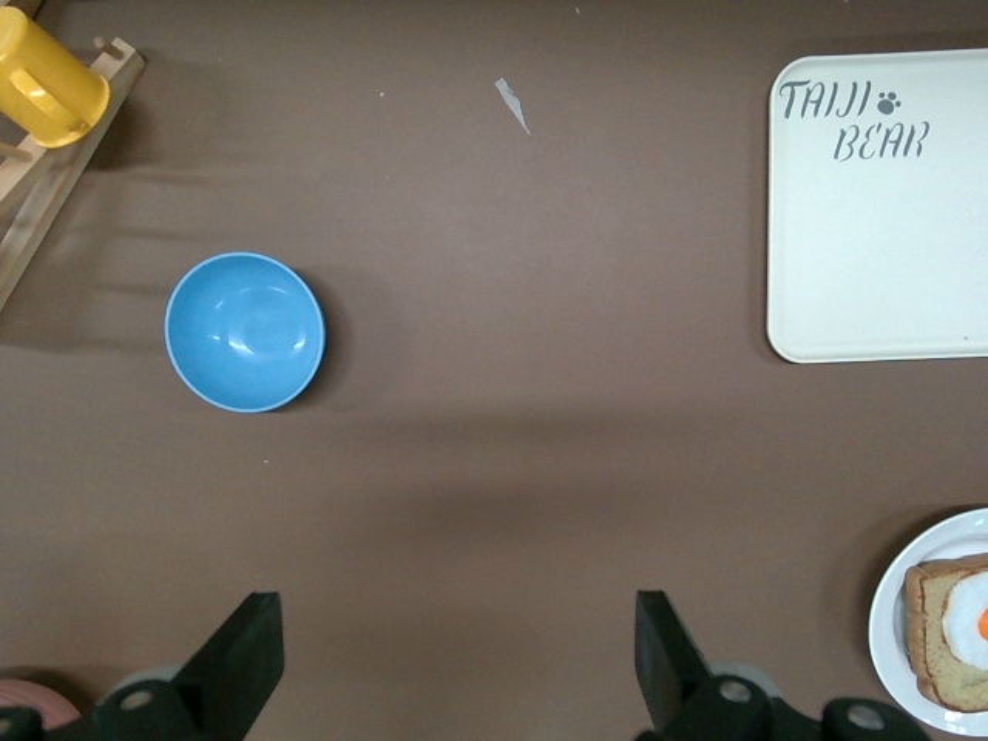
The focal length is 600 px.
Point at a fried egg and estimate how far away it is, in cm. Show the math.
Pixel: (965, 610)
Edges: (964, 578), (964, 661)
Span in the image = 661 − 578 = 83 px
Physical span ≈ 7.7 cm
Depth = focal length × physical span / span in the image = 600 × 7.7 / 83 = 55.7 cm
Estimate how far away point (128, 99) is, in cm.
53.0
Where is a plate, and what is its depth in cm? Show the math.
Pixel: (876, 135)
Edges: (877, 54), (877, 358)
Span in the image = 358 − 54 = 304 px
Physical span ≈ 26.6 cm
Depth = focal length × physical span / span in the image = 600 × 26.6 / 304 = 52.5 cm
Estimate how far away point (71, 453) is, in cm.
56.9
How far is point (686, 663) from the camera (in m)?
0.115
